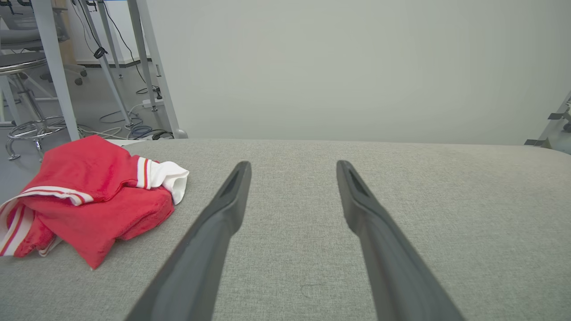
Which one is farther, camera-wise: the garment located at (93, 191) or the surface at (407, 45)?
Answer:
the surface at (407, 45)
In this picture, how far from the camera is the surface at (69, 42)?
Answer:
219.3 cm
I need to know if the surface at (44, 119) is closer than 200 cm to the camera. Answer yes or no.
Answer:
yes
